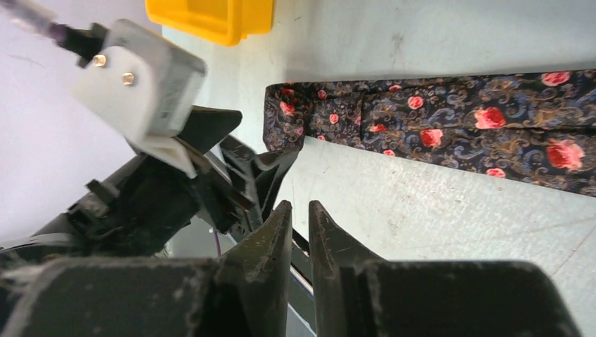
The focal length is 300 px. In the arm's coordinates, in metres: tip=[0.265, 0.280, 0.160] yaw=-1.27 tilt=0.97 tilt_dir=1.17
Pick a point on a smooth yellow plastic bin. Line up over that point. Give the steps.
Smooth yellow plastic bin: pixel (251, 17)
Going straight down, the gripper lands at: (435, 151)
Gap right in the image: about -0.200 m
Gap up in the image: about 0.115 m
Image right, in the arm's axes = (cos(yaw), sin(yaw)) = (cos(-1.27), sin(-1.27)) = (0.296, -0.955)
Image up, in the arm's axes = (-sin(yaw), cos(yaw)) = (0.955, 0.296)
Move = gap right * image right + gap up * image up = -0.200 * (0.296, -0.955) + 0.115 * (0.955, 0.296) = (0.051, 0.225) m
New position = tip + move = (0.265, 0.280) + (0.051, 0.225) = (0.316, 0.505) m
Distance to move = sqrt(0.051^2 + 0.225^2) = 0.231 m
Lined up before the move (within 0.02 m)? 0.231 >= 0.02, so no
